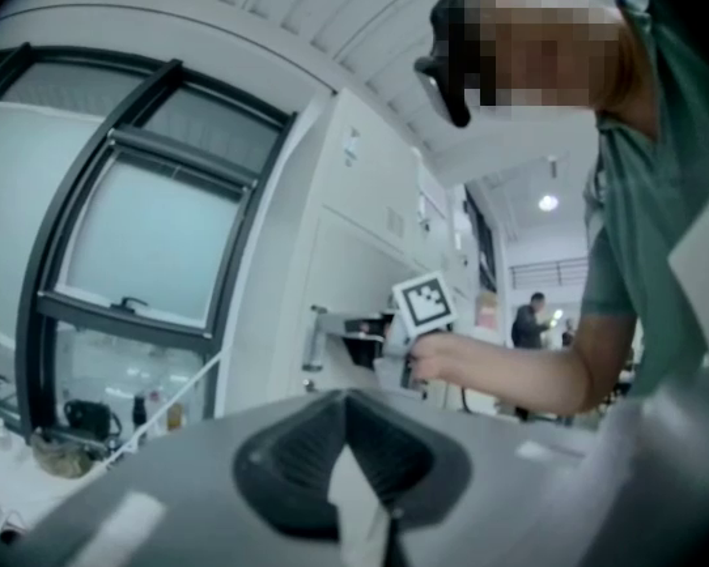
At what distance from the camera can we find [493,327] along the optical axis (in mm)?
1065

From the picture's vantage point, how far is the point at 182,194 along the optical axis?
28.34 inches

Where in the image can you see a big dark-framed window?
(134, 246)

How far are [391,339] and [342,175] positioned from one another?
0.327 metres

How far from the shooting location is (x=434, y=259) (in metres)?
0.597

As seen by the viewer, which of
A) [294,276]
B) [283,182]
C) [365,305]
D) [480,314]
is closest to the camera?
[294,276]

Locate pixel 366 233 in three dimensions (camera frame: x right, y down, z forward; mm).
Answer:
(26, -104, 400)

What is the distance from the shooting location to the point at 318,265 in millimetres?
315

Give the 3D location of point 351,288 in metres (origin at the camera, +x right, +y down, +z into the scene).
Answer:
(-0.006, 0.008, 0.355)

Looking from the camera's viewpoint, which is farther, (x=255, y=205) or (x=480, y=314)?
(x=480, y=314)

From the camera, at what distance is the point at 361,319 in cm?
26.7

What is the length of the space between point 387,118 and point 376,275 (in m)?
1.466

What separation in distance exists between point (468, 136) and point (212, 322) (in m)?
2.242

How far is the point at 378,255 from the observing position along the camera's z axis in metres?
0.416

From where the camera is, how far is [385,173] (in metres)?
0.479

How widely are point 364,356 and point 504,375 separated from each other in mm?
210

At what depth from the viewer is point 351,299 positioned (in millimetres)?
351

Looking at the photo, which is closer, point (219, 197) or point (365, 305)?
point (365, 305)
